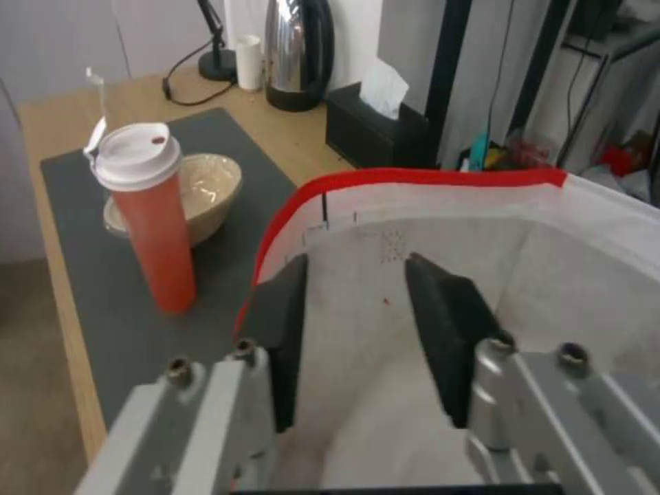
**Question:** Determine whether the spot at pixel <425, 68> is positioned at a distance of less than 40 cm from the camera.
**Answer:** No

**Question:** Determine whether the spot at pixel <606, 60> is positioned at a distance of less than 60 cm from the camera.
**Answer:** No

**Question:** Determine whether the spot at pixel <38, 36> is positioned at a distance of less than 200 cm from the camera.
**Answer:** Yes

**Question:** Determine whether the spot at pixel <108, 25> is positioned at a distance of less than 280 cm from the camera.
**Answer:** Yes

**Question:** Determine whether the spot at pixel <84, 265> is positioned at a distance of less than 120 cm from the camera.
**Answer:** Yes

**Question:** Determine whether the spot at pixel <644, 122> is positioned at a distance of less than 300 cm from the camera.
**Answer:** Yes

